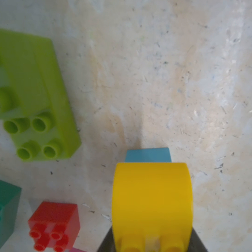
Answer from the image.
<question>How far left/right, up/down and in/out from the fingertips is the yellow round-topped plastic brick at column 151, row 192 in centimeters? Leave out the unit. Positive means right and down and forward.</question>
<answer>0.2, -4.0, -1.4</answer>
